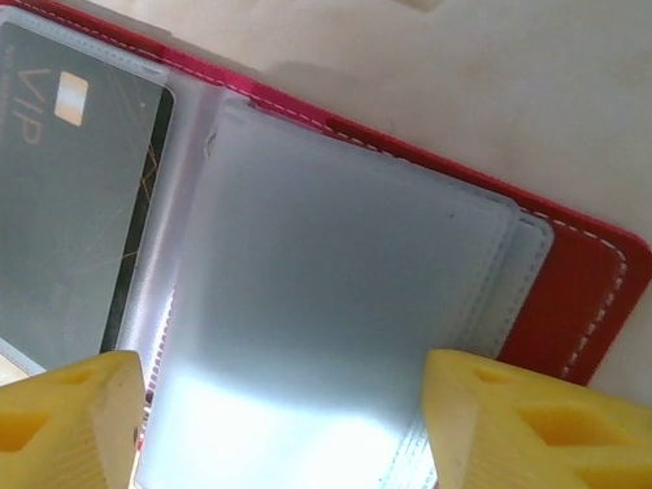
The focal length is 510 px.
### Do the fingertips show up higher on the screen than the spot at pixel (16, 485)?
Yes.

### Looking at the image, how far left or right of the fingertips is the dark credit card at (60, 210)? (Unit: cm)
About 5.5 cm left, I think.

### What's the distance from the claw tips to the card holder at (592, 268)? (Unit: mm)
I estimate 56 mm.

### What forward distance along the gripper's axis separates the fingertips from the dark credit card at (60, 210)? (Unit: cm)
It's 4.2 cm.

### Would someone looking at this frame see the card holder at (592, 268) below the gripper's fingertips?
No.

